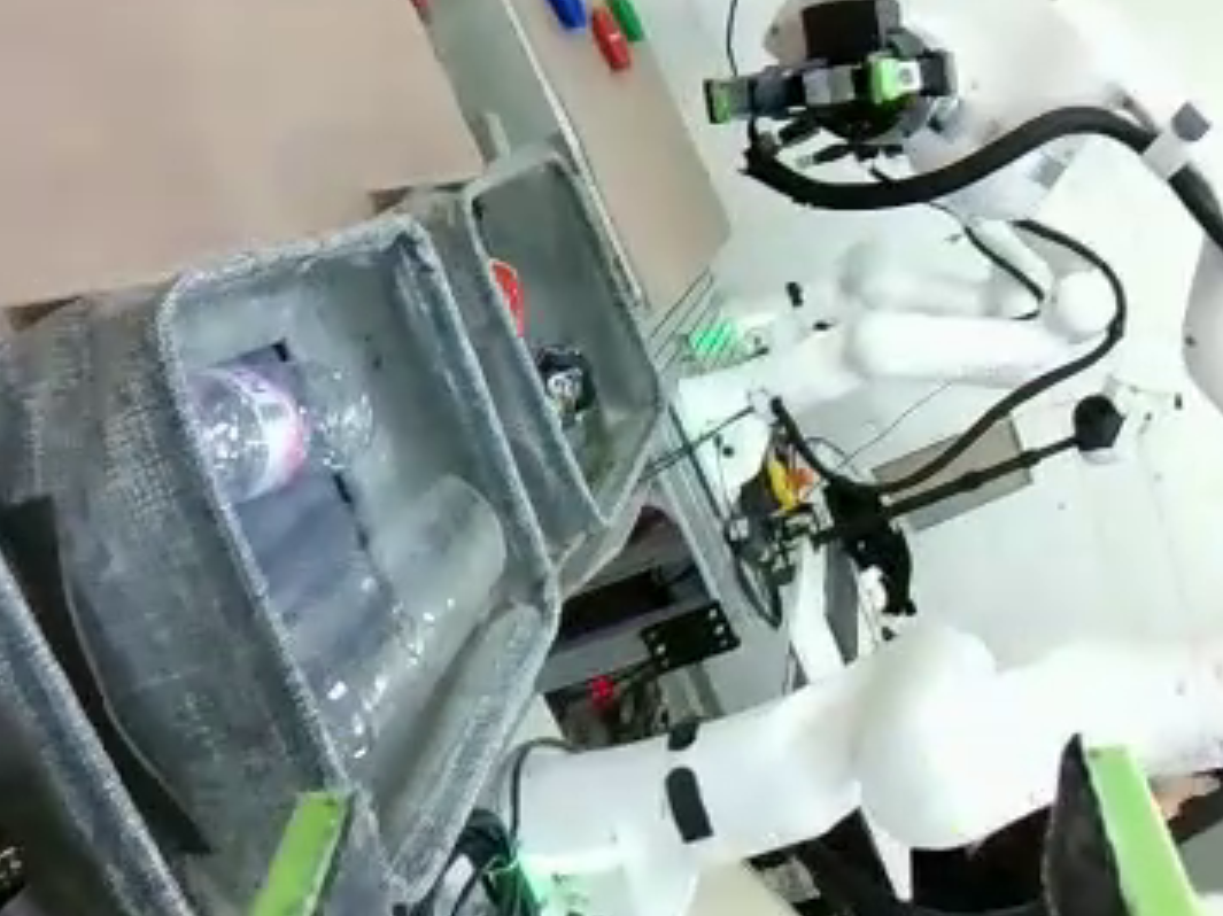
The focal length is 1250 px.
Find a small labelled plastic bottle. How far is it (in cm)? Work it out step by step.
Pixel: (270, 421)
Opposite edges: (264, 363), (301, 474)
Span in pixels = sqrt((301 - 264)^2 + (474 - 363)^2) = 117 px
Real span ≈ 5.8 cm
Distance = focal length * real span / span in pixels = 1250 * 5.8 / 117 = 62.0 cm
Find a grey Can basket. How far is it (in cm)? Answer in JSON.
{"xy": [63, 421], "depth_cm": 36.3}
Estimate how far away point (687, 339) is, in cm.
217.2
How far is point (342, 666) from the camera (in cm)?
56.9
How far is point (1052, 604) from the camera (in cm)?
329.3
